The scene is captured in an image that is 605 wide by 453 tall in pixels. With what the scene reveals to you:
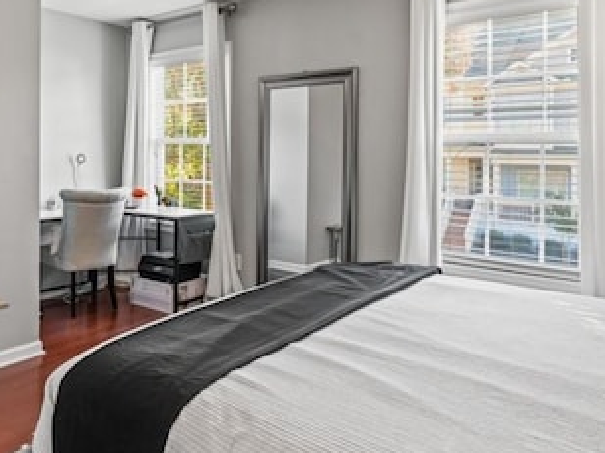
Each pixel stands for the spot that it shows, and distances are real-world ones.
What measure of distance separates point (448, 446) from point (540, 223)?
8.37ft

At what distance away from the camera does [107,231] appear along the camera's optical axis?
4.12 metres

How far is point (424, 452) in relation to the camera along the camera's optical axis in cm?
127

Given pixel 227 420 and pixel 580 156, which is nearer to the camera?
pixel 227 420

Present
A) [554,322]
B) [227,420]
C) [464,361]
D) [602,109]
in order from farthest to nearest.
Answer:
[602,109] → [554,322] → [464,361] → [227,420]

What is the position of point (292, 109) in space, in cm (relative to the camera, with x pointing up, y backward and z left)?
(91, -423, 10)

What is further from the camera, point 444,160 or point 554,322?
point 444,160

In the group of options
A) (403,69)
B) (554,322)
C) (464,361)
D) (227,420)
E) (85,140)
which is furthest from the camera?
(85,140)

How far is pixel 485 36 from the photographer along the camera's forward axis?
3611 millimetres

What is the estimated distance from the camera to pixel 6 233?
3.13 m

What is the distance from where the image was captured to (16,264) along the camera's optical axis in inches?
127

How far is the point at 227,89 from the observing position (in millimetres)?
4463

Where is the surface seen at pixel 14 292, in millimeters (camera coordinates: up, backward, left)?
(-419, -3222, 1788)

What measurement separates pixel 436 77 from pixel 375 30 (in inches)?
23.8

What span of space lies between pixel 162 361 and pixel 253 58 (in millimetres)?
3327

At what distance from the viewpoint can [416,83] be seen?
3.56 m

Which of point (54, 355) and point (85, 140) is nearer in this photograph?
point (54, 355)

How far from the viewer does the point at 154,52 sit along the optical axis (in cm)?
496

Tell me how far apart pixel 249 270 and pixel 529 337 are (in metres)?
2.80

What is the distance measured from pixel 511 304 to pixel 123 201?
2814 millimetres

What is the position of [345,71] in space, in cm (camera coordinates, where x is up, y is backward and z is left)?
(111, -397, -28)

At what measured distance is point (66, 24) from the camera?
4553 mm

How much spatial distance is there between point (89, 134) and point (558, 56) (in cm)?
375
